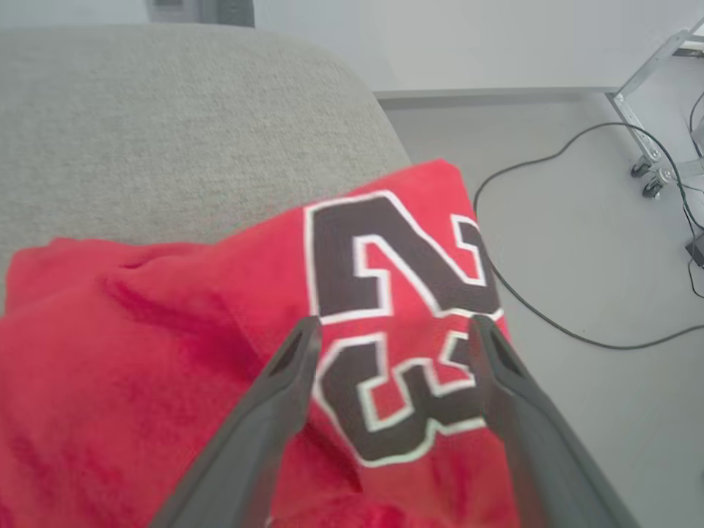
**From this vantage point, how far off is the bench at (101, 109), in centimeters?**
The depth is 24.4 cm.

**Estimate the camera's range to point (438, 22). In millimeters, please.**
Estimated at 599 mm.

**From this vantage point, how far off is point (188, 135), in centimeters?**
The depth is 25.1 cm.

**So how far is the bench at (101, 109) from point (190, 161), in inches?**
Around 2.7 in.

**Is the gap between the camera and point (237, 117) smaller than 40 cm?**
yes

